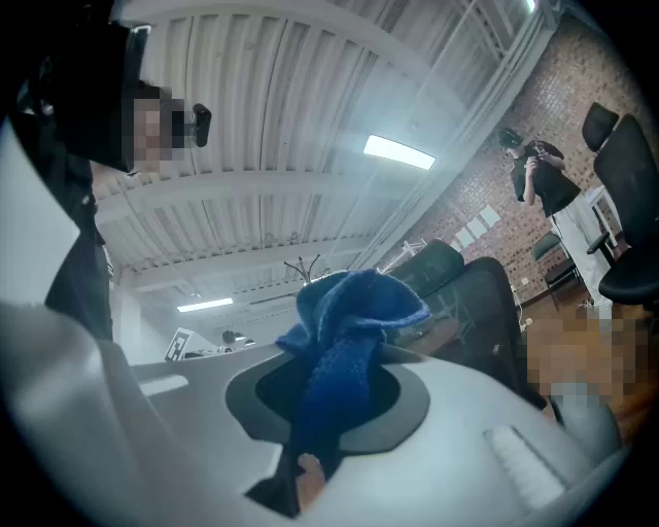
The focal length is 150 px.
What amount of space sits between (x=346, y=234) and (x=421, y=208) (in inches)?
66.97

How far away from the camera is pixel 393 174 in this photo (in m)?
2.344

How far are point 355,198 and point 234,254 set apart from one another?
8.098ft

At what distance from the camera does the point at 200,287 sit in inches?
118.43

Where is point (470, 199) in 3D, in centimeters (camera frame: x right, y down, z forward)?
(221.8, -99.7, 189.8)

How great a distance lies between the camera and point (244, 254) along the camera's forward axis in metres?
2.709

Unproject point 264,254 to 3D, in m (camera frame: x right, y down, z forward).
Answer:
(-1.306, -0.125, 2.856)

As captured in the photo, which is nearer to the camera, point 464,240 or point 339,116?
point 339,116

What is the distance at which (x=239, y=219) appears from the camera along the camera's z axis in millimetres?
2083

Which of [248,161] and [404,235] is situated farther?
[404,235]

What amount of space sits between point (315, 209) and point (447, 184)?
233.5 centimetres

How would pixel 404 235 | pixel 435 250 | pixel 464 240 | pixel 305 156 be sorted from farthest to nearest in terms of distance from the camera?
pixel 404 235 > pixel 464 240 > pixel 305 156 > pixel 435 250

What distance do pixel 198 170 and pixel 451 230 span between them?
147.49 inches

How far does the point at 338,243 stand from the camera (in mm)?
3550

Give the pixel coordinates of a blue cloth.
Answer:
(344, 341)

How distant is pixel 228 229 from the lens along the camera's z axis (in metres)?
2.128

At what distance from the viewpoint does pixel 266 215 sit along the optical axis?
224.2 cm

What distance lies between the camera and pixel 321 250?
3.349 m
